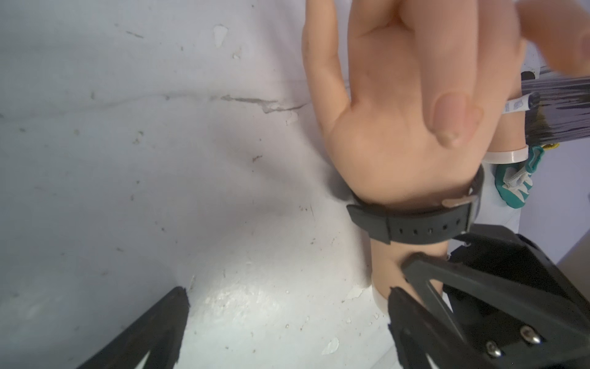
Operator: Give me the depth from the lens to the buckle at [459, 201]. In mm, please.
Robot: 107 mm.
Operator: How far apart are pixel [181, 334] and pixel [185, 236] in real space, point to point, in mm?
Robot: 39 mm.
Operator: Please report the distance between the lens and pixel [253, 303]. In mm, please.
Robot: 123 mm.
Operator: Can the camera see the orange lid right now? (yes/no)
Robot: No.
